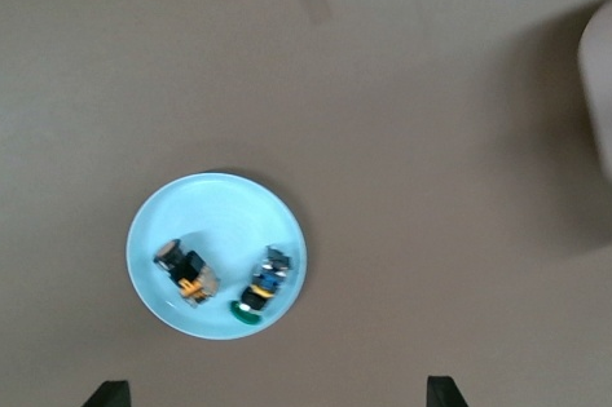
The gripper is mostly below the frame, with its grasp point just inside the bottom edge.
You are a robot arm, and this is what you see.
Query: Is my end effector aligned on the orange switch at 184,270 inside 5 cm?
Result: no
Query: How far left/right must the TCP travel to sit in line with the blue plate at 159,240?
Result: 15.4 cm to the left
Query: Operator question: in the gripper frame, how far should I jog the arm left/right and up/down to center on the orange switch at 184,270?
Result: 12.1 cm to the left, 3.9 cm down
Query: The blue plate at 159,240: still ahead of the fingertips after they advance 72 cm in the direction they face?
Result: no
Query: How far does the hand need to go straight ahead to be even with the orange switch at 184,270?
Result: 34.3 cm
